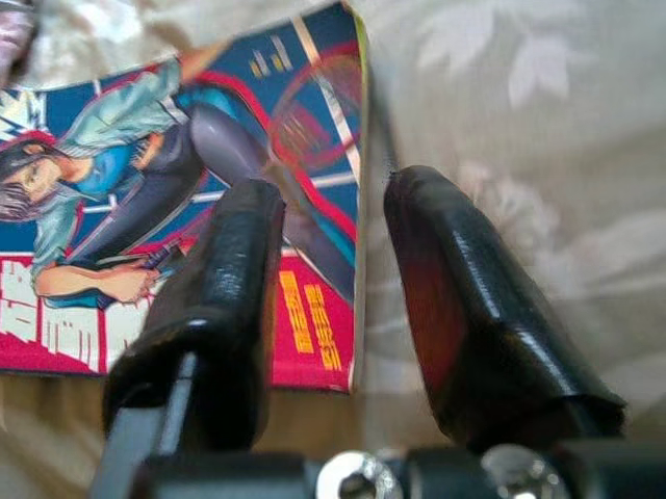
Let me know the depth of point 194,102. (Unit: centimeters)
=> approximately 18.6 cm
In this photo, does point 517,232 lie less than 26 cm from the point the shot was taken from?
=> yes
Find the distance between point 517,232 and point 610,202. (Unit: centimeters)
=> approximately 2.8 cm
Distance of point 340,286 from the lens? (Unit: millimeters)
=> approximately 137 mm
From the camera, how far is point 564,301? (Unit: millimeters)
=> approximately 122 mm
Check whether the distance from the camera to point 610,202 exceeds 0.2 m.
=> no
